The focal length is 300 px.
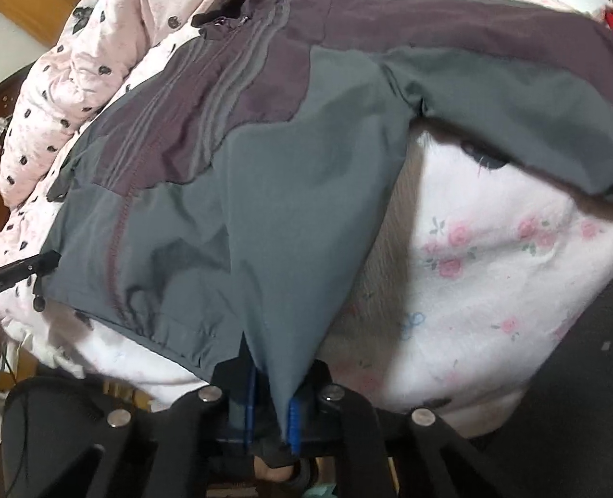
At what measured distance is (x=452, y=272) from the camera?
125mm

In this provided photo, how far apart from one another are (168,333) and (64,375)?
0.533 m

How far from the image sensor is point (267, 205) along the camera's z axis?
113 mm

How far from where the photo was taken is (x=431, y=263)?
0.128m

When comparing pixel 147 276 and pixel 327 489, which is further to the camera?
pixel 327 489

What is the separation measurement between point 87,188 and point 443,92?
32.4 centimetres

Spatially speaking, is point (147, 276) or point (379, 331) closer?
point (379, 331)

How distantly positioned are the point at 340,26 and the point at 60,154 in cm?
82.3

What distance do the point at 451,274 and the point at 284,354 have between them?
0.085 meters

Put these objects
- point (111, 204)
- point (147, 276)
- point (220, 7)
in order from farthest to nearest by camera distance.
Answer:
point (220, 7) → point (111, 204) → point (147, 276)

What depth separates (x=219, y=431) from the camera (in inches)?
2.63

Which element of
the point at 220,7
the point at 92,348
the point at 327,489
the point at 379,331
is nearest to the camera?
the point at 379,331

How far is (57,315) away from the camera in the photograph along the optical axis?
283 mm

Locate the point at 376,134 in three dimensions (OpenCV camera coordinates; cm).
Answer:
(3.0, -4.7, 11.4)

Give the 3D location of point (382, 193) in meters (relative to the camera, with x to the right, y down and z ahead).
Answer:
(0.029, -0.021, 0.109)

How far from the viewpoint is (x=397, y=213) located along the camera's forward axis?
0.132m

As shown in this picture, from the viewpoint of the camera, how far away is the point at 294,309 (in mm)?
97

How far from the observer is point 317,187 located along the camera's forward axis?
11.1cm

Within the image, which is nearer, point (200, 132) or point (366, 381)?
point (366, 381)

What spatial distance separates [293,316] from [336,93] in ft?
0.324

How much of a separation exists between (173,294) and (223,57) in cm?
21.1

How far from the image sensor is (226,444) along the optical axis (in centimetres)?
6.4

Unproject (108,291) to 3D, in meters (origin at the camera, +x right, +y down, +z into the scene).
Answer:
(-0.144, 0.031, 0.181)
